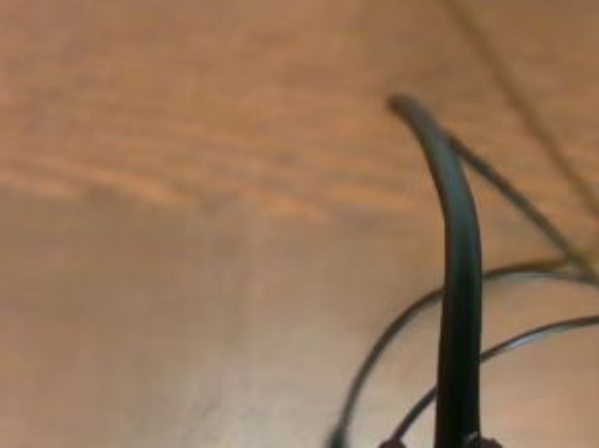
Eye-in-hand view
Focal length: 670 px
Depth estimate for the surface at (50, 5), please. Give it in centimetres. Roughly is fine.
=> About 40 centimetres.
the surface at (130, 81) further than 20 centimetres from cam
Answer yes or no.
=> yes
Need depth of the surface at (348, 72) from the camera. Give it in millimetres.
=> 382 millimetres.
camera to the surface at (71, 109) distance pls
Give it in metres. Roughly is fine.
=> Its depth is about 0.40 metres.
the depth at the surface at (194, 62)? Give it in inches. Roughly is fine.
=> The camera is 15 inches from the surface at (194, 62).
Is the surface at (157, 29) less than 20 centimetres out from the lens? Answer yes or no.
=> no
